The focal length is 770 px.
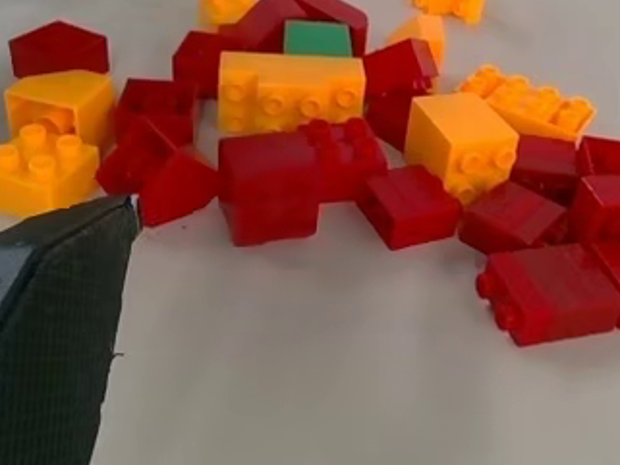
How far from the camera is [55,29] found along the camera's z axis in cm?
35.9

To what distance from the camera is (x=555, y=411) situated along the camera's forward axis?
9.01 inches

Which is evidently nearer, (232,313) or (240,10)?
(232,313)

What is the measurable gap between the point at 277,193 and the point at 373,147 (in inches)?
2.07

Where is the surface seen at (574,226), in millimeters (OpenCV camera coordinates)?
(100, -2, 281)

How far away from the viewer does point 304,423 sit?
22.2 cm

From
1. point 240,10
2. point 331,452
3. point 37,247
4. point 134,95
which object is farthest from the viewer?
point 240,10

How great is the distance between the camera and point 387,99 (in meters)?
0.339

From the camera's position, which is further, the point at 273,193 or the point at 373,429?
the point at 273,193

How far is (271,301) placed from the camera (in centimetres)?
26.1

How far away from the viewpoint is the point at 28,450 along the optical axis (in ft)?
0.238

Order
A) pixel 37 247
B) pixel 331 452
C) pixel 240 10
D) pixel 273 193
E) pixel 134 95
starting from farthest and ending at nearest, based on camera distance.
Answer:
pixel 240 10 → pixel 134 95 → pixel 273 193 → pixel 331 452 → pixel 37 247

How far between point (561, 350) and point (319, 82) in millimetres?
145

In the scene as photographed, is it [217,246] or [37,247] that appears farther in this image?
[217,246]

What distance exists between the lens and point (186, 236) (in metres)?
0.284

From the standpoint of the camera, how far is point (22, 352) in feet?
0.231

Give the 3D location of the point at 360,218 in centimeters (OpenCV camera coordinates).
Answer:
(2.0, -0.6, 29.8)

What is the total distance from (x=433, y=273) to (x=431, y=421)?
0.216ft

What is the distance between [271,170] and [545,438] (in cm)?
12.4

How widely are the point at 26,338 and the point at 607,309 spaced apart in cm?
21.9

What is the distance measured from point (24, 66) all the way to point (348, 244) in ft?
0.572

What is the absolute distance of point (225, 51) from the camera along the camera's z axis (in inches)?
14.01

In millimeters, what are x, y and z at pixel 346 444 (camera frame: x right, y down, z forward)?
(11, 59, 217)
